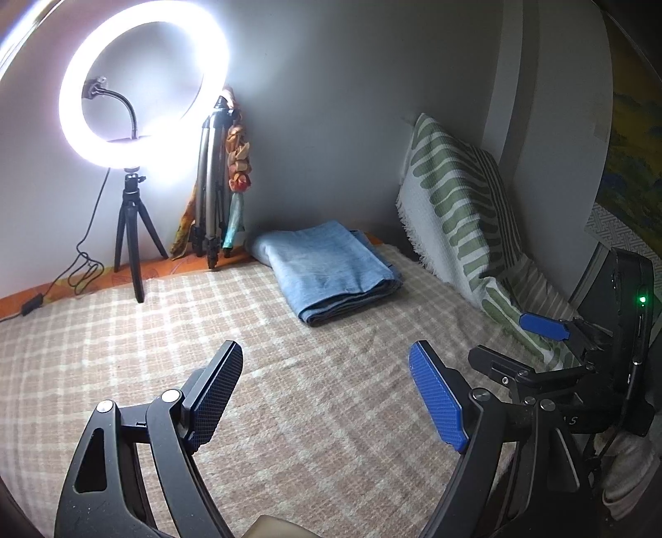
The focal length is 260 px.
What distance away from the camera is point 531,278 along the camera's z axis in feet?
2.51

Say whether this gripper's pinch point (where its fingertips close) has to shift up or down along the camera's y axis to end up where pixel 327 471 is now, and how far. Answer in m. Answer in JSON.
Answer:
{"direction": "down", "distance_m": 0.162}

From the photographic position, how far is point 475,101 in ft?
2.39

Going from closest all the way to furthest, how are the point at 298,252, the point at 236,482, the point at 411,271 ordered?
the point at 236,482 < the point at 298,252 < the point at 411,271

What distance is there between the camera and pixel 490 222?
694 millimetres

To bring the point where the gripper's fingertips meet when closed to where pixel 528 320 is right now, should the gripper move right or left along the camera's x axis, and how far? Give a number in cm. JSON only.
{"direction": "right", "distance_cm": 19.9}

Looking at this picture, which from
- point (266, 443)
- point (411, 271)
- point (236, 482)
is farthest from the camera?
point (411, 271)

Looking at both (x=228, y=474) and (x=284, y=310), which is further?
(x=284, y=310)

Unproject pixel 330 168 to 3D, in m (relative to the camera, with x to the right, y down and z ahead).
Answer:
(0.006, -0.255, 0.577)

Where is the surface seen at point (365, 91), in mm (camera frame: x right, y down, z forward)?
(92, -445, 498)

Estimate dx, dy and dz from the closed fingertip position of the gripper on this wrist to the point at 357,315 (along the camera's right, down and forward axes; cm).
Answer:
(5.0, 3.4, 29.5)

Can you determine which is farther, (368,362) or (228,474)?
(368,362)

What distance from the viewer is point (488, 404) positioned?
6.2 cm

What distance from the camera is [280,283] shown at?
0.42 m

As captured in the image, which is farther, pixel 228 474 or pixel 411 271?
pixel 411 271

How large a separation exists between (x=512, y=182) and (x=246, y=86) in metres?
1.33

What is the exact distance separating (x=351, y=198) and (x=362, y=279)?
29.3cm

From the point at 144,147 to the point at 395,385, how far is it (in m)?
0.50

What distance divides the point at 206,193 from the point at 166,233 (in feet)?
0.43

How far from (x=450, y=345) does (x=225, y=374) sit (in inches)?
16.17

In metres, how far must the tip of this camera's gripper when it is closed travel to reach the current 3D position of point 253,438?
0.18

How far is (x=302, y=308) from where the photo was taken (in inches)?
14.71

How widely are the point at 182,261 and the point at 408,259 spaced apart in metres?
0.56

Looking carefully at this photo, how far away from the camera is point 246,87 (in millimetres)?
357

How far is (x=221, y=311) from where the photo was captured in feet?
1.20

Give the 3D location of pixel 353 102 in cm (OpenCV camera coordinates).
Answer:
(6.0, -40.8, 50.2)

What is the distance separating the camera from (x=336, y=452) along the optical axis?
22.2cm
